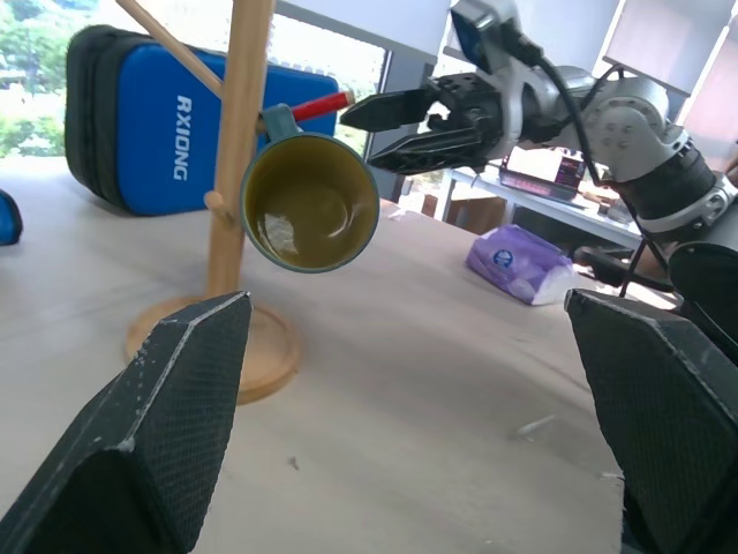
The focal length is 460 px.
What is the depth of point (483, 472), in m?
0.28
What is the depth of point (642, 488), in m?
0.07
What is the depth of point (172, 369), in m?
0.07
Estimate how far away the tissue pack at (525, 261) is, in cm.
56.6
